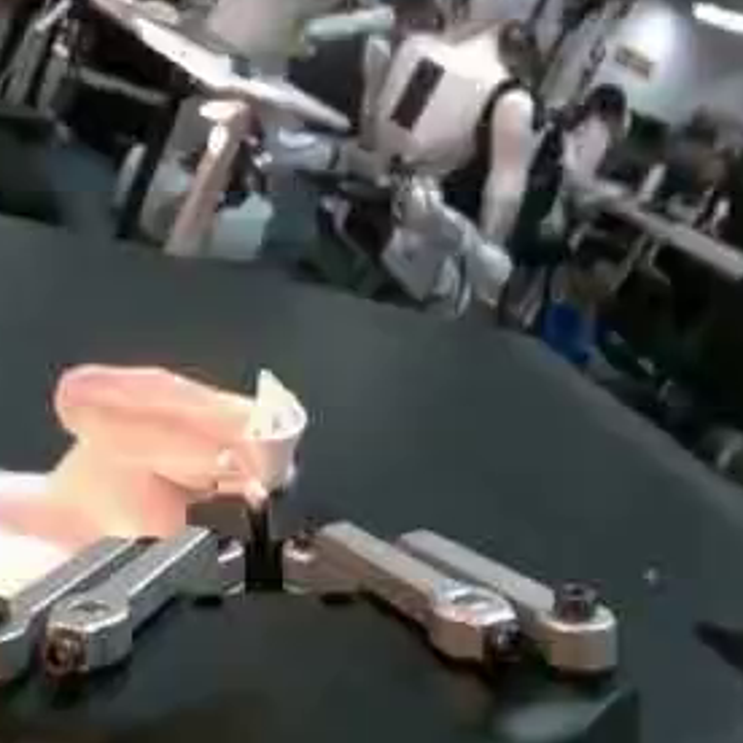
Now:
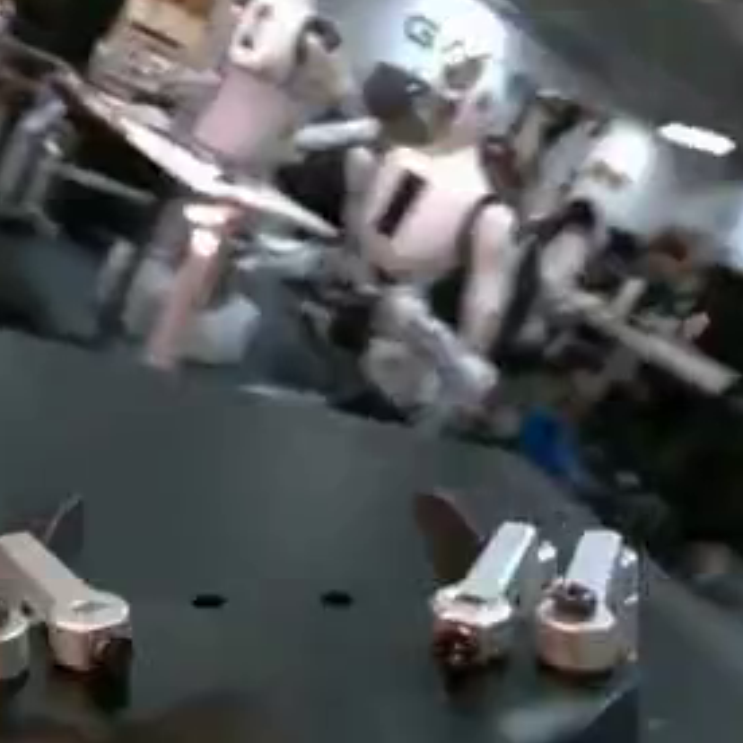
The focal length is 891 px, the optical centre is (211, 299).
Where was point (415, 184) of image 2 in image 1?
[433, 73]
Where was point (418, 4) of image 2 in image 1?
out of view
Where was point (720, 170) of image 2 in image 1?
out of view
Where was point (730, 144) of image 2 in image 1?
out of view
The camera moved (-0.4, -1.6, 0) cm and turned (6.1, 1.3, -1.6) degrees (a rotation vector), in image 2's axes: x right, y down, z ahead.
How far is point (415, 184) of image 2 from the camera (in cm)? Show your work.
Same point in image 1: (433, 73)
Lens distortion: small
With the camera's turn undone = (433, 73) rotated by (-6.1, -1.3, 1.6) degrees = (412, 178)
Shift in y = 178 - 184 = -6 px, too small to triangulate
Estimated depth ≈ 214.1 cm
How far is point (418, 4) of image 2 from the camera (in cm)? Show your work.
Same point in image 1: out of view, so can't triangulate
Estimated depth ≈ 636.4 cm
